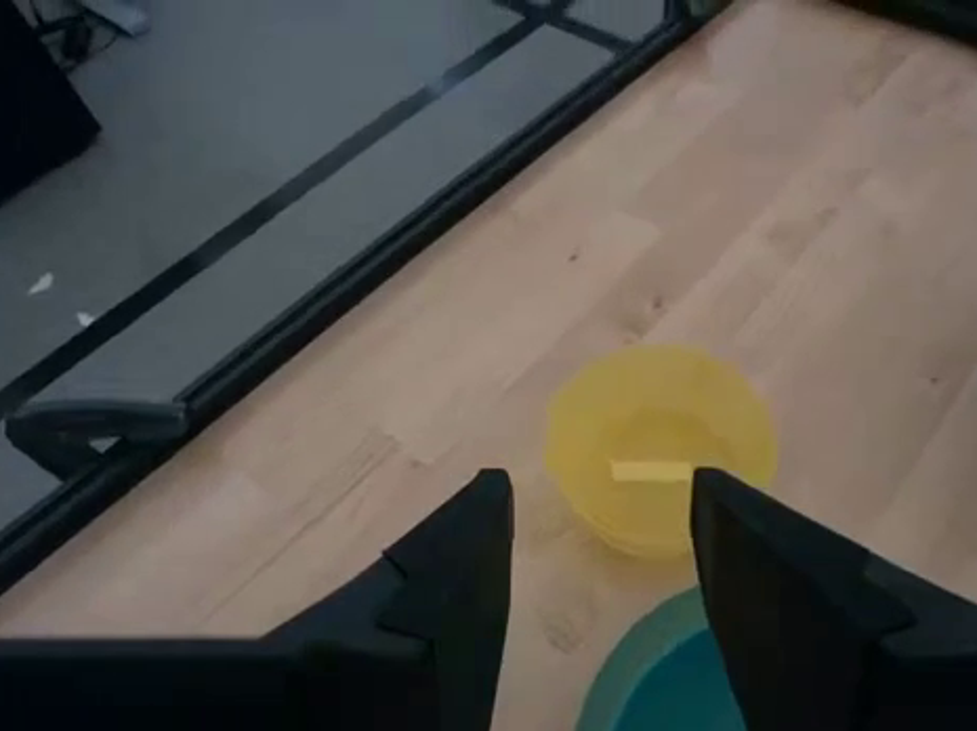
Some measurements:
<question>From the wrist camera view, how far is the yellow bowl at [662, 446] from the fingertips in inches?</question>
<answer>~12 inches.</answer>
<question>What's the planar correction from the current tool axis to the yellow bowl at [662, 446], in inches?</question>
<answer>2 inches right / 5 inches down.</answer>
